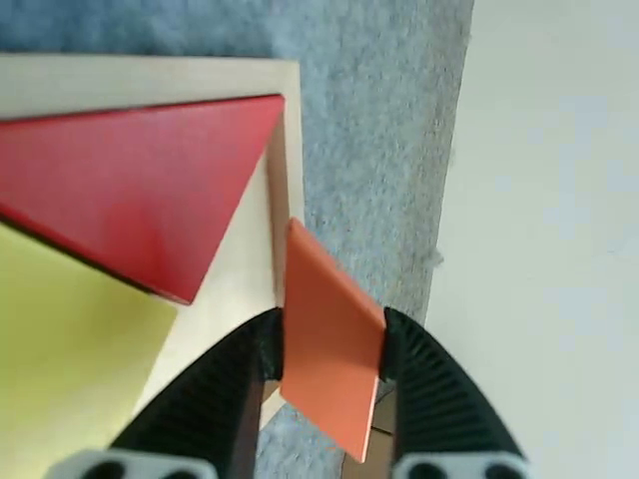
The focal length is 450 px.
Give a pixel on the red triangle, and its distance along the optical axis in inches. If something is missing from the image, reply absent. (141, 180), 3.8 inches
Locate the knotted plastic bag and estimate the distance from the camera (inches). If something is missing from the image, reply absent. absent
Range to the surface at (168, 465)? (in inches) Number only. 2.8
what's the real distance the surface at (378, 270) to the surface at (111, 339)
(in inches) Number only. 7.6
